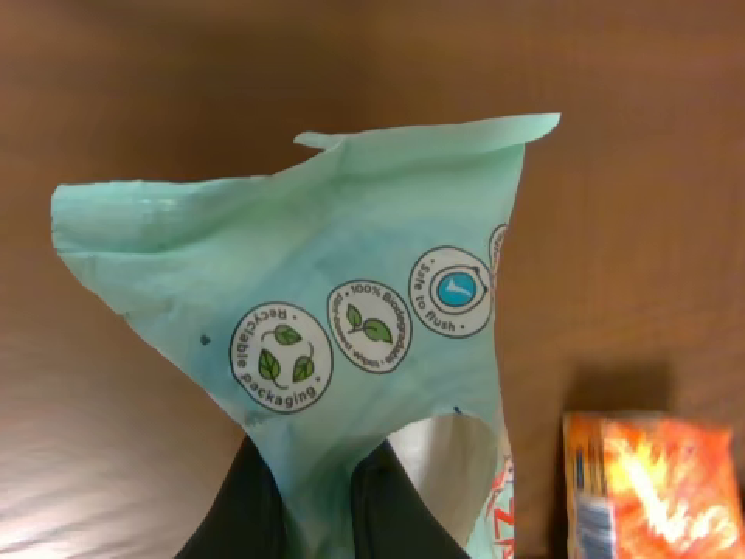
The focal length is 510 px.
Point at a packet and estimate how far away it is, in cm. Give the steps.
Position in the image: (649, 466)
Endpoints: (567, 486), (736, 486)
Apparent size = 736 - 567 = 169 px
Actual size ≈ 6.3 cm
Depth = focal length × actual size / apparent size = 510 × 6.3 / 169 = 19.0 cm
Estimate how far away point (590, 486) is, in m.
0.188
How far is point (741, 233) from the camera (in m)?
0.226
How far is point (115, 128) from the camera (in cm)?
15.1
